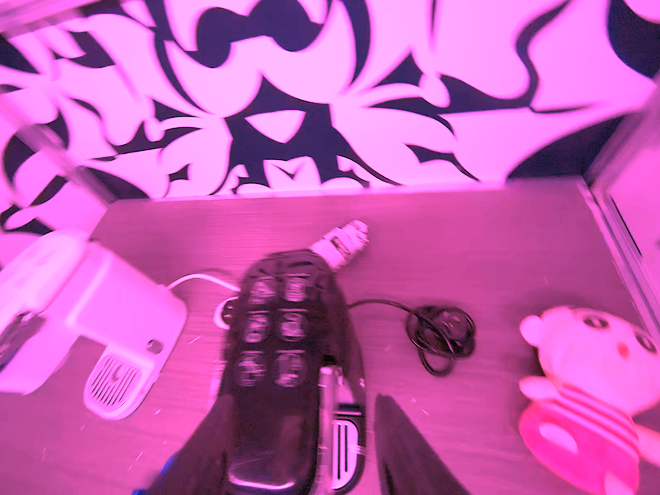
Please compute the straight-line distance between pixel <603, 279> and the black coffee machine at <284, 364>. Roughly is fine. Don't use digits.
fifty-one centimetres
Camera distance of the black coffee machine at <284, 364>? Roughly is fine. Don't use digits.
twenty-one centimetres
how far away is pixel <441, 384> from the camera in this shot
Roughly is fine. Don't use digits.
forty centimetres
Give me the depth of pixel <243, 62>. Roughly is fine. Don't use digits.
forty-seven centimetres
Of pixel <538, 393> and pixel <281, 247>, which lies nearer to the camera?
pixel <538, 393>
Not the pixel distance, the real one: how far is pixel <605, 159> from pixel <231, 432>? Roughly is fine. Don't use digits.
seventy-two centimetres
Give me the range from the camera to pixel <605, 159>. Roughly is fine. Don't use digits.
fifty-four centimetres
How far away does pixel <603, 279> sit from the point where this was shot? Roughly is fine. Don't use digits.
forty-five centimetres
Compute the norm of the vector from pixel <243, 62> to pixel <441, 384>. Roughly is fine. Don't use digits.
fifty-seven centimetres
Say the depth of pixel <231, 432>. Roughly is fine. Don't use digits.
eight centimetres
